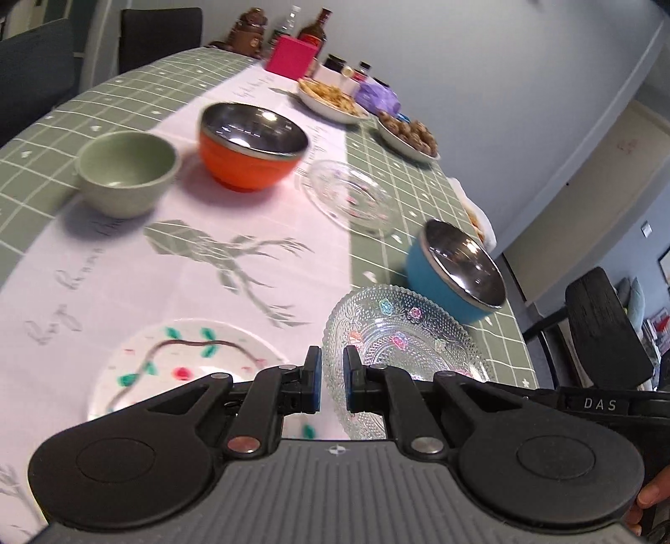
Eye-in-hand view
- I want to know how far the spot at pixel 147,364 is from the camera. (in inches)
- About 6.6 in.
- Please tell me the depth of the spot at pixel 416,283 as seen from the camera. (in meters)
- About 0.313 m.
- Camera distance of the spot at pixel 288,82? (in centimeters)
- I'd estimate 72.7 cm.
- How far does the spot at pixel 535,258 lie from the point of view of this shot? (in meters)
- Estimated at 2.337 m.
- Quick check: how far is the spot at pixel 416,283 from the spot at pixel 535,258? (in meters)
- Just about 2.635 m.
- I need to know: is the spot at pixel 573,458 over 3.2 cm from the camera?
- Yep.
